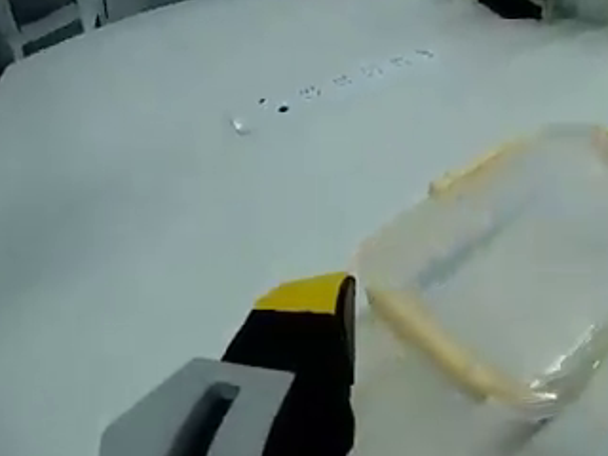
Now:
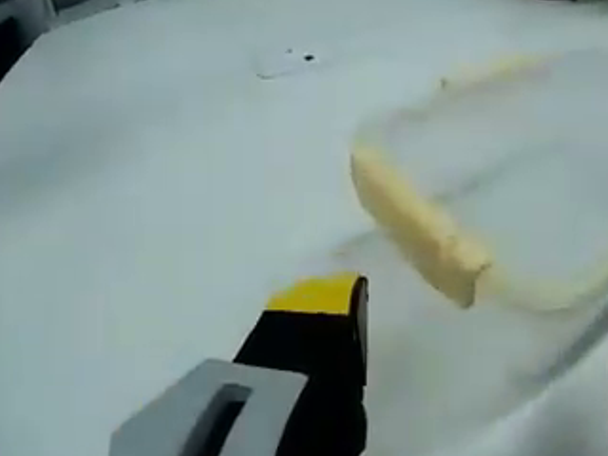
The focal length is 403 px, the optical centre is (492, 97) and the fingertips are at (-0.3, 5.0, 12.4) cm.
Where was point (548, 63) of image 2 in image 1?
[525, 148]
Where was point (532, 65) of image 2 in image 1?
[511, 152]
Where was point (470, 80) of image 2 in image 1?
[454, 178]
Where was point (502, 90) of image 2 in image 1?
[487, 188]
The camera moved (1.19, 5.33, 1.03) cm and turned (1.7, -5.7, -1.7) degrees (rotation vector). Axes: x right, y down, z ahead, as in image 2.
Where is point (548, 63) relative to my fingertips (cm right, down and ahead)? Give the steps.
Same point in image 1: (525, 148)
Lens distortion: small
With the camera's turn undone = (525, 148) rotated by (-1.7, 5.7, 1.7) degrees = (564, 163)
Disparity in y = 163 − 63 = 100 px
Pixels from centre = 163 − 97 = 66 px
Depth = (focal length × move down − pixels from centre × move ahead) / disparity = (403 × 5.33 − 66 × 1.03) / 100 = (2147.99 − 67.98) / 100 = 2080.01 / 100 = 20.8 cm
Right of the camera = (x − centre x) × depth / focal length = (548 − 492) × 20.8 / 403 = 2.9 cm
Down from the camera = (y − centre y) × depth / focal length = (63 − 97) × 20.8 / 403 = -1.8 cm
From the fingertips = (right, down, depth) − fingertips = (2.9, -1.8, 20.8) − (-0.3, 5.0, 12.4) = (3.2, -6.8, 8.4) cm
Between the fingers? no
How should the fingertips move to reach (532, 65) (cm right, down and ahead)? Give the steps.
Same point in image 1: (511, 152)
Lens distortion: small
With the camera's turn undone = (511, 152) rotated by (-1.7, 5.7, 1.7) degrees = (550, 166)
Disparity in y = 166 − 65 = 101 px
Pixels from centre = 166 − 97 = 69 px
Depth = (focal length × move down − pixels from centre × move ahead) / disparity = (403 × 5.33 − 69 × 1.03) / 101 = (2147.99 − 71.07) / 101 = 2076.92 / 101 = 20.6 cm
Right of the camera = (x − centre x) × depth / focal length = (532 − 492) × 20.6 / 403 = 2.0 cm
Down from the camera = (y − centre y) × depth / focal length = (65 − 97) × 20.6 / 403 = -1.6 cm
From the fingertips = (right, down, depth) − fingertips = (2.0, -1.6, 20.6) − (-0.3, 5.0, 12.4) = (2.3, -6.6, 8.2) cm
Between the fingers? no
